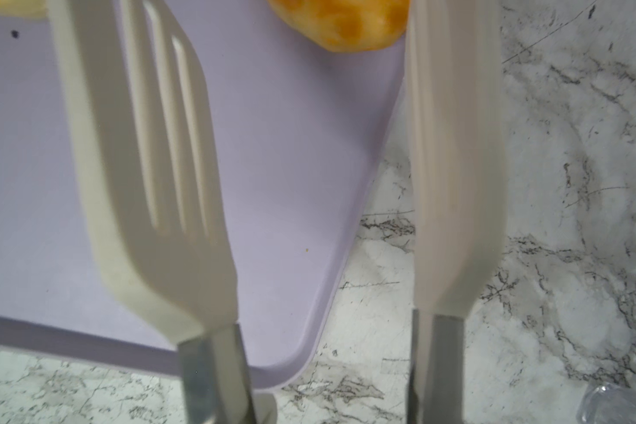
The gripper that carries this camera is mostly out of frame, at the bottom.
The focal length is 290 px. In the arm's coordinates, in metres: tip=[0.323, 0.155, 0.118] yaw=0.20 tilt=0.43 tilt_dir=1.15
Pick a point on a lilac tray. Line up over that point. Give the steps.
Lilac tray: at (302, 104)
Going straight down, the gripper lands at: (301, 297)
Error right in the image ≈ 0.001 m
Error up in the image ≈ 0.114 m
Image right, in the arm's axes = (cos(yaw), sin(yaw)) = (cos(0.20), sin(0.20)) = (0.980, 0.199)
Image up, in the arm's axes = (-sin(yaw), cos(yaw)) = (-0.199, 0.980)
Move = error right * image right + error up * image up = 0.001 * (0.980, 0.199) + 0.114 * (-0.199, 0.980) = (-0.022, 0.112) m
Target = tip + move = (0.323, 0.155) + (-0.022, 0.112) = (0.301, 0.267) m
Length of the move = sqrt((-0.022)^2 + 0.112^2) = 0.114 m
Lined up to begin with (within 0.02 m)? 0.114 >= 0.02, so no
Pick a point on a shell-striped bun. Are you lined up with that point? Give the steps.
Shell-striped bun: at (350, 16)
Going straight down, the gripper lands at: (301, 297)
Error right in the image ≈ 0.024 m
Error up in the image ≈ 0.150 m
Image right, in the arm's axes = (cos(yaw), sin(yaw)) = (cos(0.20), sin(0.20)) = (0.980, 0.199)
Image up, in the arm's axes = (-sin(yaw), cos(yaw)) = (-0.199, 0.980)
Move = error right * image right + error up * image up = 0.024 * (0.980, 0.199) + 0.150 * (-0.199, 0.980) = (-0.006, 0.152) m
Target = tip + move = (0.323, 0.155) + (-0.006, 0.152) = (0.317, 0.307) m
Length of the move = sqrt((-0.006)^2 + 0.152^2) = 0.152 m
Lined up (within 0.02 m)? 0.152 >= 0.02, so no
